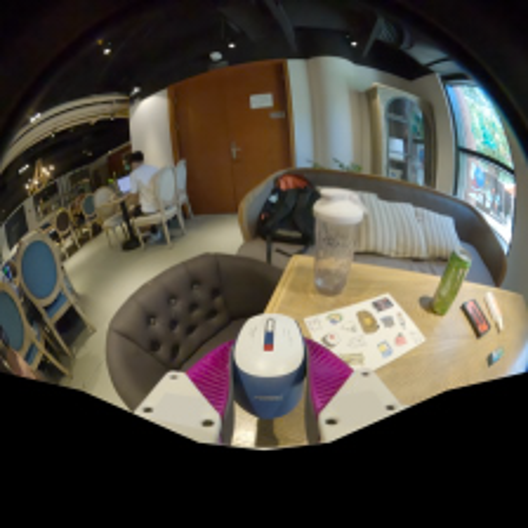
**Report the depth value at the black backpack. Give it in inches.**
46.1 inches.

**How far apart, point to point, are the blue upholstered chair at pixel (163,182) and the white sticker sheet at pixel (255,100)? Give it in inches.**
69.7 inches.

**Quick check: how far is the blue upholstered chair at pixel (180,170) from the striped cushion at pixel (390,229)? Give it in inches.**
104.5 inches.

